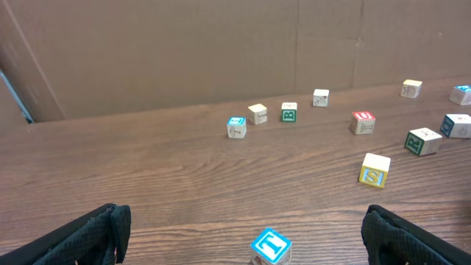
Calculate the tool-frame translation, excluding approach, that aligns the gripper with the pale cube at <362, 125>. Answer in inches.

Go 8.8in to the right and 4.0in down.

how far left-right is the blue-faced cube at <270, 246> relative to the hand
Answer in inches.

Approximately 1.3in to the right.

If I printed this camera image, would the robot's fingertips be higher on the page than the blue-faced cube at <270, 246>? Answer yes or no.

Yes.

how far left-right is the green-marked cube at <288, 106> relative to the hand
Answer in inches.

Approximately 4.2in to the right.

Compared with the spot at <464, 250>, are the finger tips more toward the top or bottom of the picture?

The finger tips are closer to the top edge than the spot at <464, 250>.

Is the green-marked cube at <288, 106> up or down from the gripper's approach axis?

Shift down.

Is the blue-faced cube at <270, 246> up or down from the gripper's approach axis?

You'd move down.

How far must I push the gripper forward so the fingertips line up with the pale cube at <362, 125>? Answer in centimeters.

That'd be 31.6cm.

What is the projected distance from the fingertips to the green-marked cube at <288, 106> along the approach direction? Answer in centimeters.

Approx. 39.7cm.

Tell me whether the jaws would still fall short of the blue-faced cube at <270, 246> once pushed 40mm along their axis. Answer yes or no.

Yes

